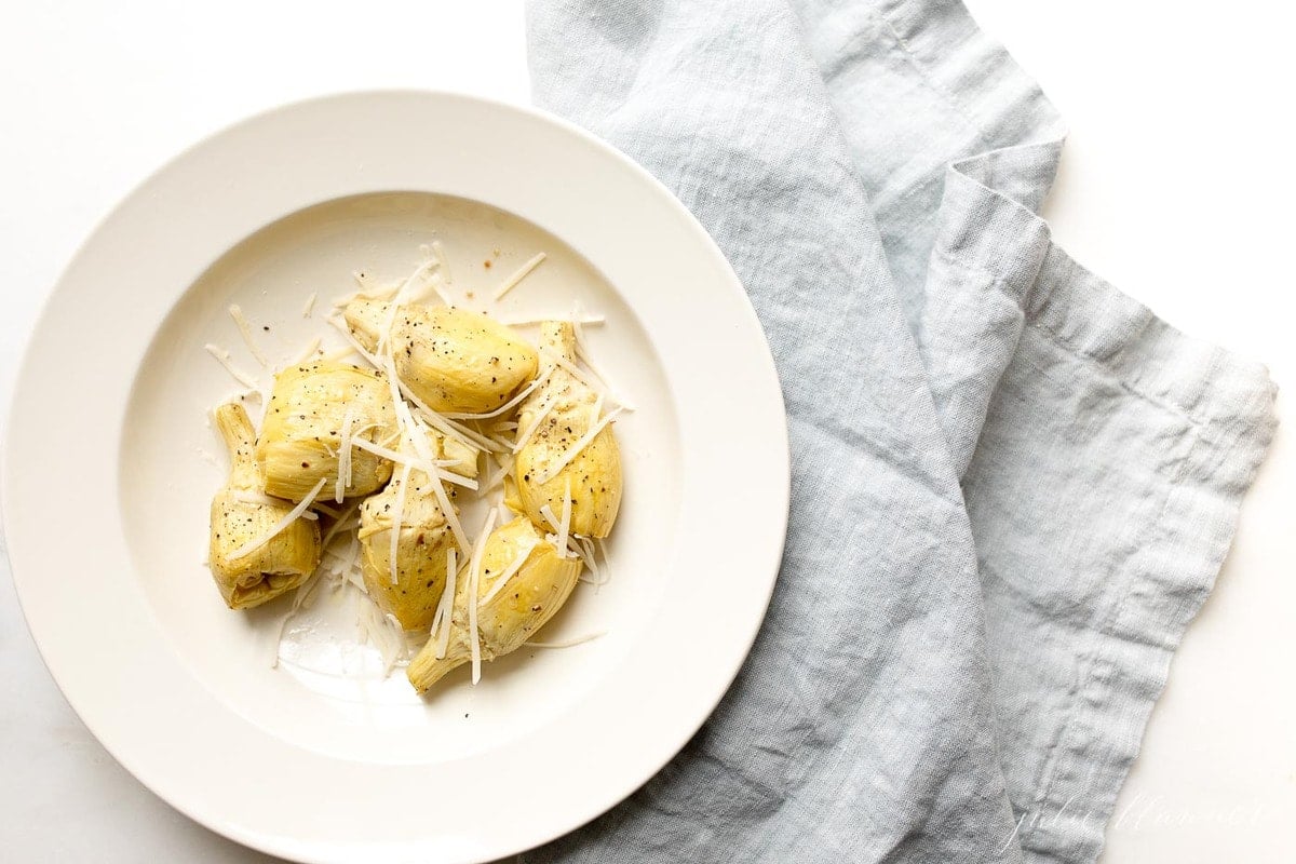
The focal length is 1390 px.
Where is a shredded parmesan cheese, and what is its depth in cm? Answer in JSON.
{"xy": [473, 595], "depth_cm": 42.4}
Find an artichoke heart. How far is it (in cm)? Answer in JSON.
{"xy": [558, 441], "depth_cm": 43.1}
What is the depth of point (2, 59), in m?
0.472
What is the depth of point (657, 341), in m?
0.434
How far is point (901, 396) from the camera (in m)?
0.442
